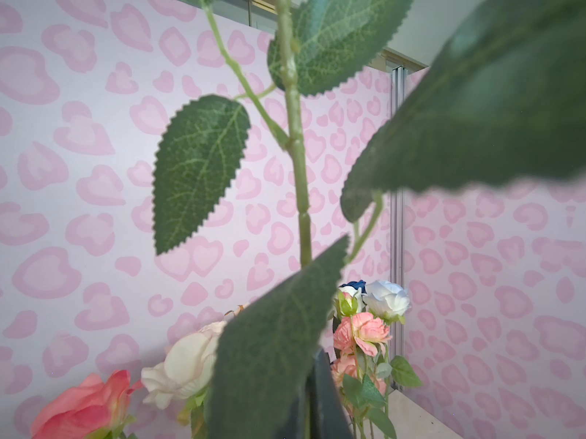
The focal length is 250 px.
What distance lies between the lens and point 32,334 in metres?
0.379

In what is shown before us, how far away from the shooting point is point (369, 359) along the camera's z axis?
0.322 metres

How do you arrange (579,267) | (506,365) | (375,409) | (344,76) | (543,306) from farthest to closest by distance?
(506,365), (543,306), (579,267), (375,409), (344,76)

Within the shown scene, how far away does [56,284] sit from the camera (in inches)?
15.37

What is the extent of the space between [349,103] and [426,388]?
2.770 ft

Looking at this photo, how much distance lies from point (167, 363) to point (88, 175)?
1.053 ft

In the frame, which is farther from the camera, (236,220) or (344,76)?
(236,220)

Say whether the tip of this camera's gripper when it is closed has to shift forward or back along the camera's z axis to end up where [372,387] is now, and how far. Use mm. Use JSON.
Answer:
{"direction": "forward", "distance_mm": 182}

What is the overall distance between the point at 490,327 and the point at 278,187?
2.046ft

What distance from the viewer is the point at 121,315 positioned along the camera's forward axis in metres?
0.433

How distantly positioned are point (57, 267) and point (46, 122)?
0.200 m

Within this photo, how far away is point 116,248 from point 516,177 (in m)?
0.510

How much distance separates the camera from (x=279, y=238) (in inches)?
22.97

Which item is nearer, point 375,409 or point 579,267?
point 375,409

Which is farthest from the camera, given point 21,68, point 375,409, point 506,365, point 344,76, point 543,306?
point 506,365

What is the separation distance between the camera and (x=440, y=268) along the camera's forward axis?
2.248 ft

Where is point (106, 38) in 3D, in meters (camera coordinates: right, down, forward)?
(-0.294, -0.268, 0.405)

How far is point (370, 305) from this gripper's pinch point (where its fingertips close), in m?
0.314

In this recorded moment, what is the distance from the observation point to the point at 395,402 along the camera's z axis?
2.398 ft

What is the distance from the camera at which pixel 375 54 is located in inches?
3.37

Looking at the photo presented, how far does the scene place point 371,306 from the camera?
1.226 feet

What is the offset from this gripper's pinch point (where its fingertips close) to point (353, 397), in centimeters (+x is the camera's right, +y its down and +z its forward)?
(7.3, 15.9, 21.2)

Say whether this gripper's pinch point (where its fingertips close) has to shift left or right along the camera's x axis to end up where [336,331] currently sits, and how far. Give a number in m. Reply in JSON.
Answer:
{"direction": "right", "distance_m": 0.056}

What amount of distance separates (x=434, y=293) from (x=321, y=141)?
0.530 meters

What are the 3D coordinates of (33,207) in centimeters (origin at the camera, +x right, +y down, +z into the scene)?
(-37.2, -1.6, 37.5)

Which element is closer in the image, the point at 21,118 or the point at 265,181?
the point at 21,118

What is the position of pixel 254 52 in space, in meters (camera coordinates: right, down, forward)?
(-0.080, -0.333, 0.529)
